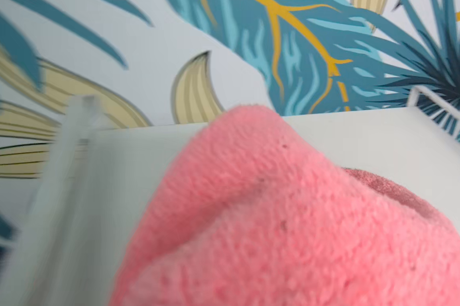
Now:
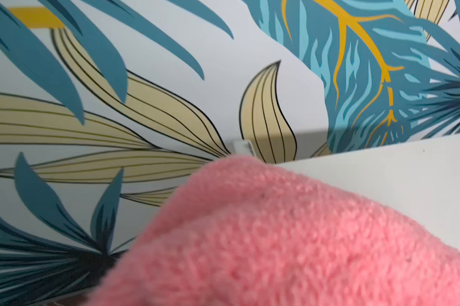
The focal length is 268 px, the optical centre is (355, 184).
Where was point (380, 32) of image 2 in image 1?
[317, 23]
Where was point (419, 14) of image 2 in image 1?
[358, 4]
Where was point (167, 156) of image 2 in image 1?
hidden
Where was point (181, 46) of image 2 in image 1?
[96, 34]
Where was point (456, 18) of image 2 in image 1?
[401, 8]
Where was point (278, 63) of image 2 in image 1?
[207, 53]
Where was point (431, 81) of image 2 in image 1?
[386, 76]
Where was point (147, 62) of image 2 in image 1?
[61, 50]
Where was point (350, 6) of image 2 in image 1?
out of view
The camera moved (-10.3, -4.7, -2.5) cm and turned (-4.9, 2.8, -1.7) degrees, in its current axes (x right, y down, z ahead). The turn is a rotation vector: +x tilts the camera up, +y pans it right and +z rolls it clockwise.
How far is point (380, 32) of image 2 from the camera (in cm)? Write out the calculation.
Match in image 1: (317, 23)
Lens distortion: small, but non-square pixels can throw off triangulation
Estimated depth ≈ 39.2 cm
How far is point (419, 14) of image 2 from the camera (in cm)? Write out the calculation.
Match in image 1: (358, 4)
Lens distortion: small, but non-square pixels can throw off triangulation
Estimated depth ≈ 40.3 cm
